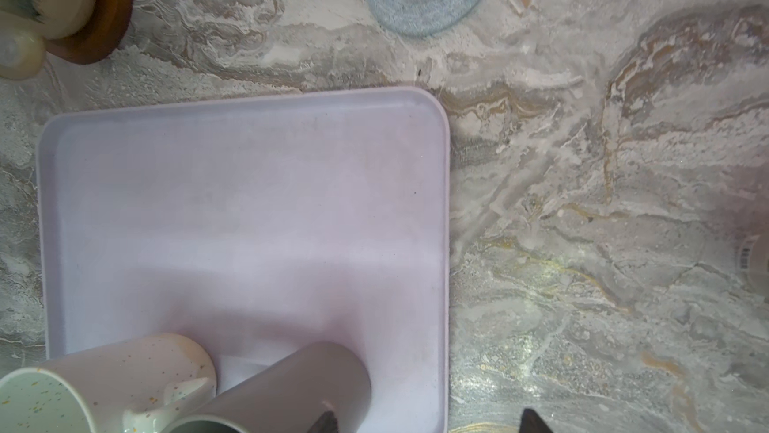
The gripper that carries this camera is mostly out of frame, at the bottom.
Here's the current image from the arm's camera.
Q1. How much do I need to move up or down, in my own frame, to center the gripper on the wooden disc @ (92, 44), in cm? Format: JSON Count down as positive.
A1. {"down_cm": -12.9}

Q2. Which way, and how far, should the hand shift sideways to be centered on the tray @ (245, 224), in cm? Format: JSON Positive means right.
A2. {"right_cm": -15.7}

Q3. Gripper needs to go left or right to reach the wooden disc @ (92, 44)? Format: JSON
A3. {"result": "left"}

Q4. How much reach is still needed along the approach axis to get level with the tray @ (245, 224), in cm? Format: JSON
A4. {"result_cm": 17.9}

